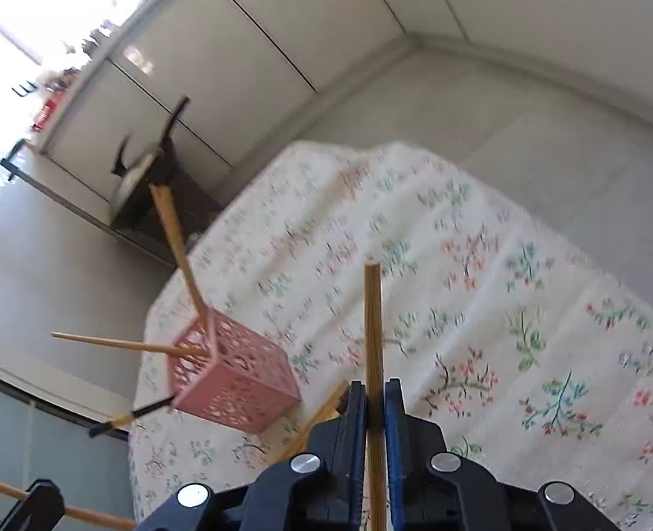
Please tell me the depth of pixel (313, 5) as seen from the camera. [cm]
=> 100.0
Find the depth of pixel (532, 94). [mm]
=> 707
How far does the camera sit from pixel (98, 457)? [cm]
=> 47.6
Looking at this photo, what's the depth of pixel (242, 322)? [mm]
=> 435
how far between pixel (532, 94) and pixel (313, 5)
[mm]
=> 772
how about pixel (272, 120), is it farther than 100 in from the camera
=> no
